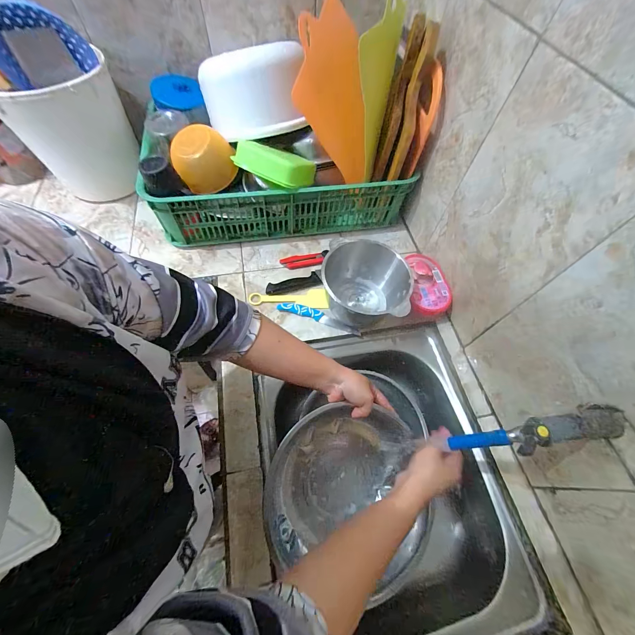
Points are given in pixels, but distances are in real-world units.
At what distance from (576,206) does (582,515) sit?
412mm

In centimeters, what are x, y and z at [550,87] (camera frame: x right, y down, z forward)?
(28.7, -28.3, 34.7)

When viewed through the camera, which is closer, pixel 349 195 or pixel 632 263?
pixel 632 263

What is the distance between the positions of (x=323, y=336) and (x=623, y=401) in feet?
1.410

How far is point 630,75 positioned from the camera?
27.6 centimetres

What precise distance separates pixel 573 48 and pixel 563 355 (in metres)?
0.362

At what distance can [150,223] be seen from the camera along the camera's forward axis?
692mm

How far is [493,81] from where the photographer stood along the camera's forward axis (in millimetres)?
428

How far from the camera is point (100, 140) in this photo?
0.637 m

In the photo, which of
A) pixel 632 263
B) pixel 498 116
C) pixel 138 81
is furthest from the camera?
pixel 138 81

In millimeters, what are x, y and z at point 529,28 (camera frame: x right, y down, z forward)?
(272, -372, 362)

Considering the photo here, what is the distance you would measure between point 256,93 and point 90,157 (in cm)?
43.7

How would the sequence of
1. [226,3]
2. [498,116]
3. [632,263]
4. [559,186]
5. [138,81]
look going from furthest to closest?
[138,81] → [226,3] → [498,116] → [559,186] → [632,263]

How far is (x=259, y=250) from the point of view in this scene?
2.223 feet

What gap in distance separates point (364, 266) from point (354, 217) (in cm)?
15.9

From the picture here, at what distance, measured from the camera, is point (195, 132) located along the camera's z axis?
1.846 ft

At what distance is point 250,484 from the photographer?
17.33 inches

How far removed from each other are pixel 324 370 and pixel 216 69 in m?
0.644

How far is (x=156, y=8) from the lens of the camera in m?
0.578

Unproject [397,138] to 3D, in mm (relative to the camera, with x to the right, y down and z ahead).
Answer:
(177, -392, 618)

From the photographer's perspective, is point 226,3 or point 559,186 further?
point 226,3

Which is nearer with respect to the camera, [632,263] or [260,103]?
[632,263]

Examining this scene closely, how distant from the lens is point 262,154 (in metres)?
0.554
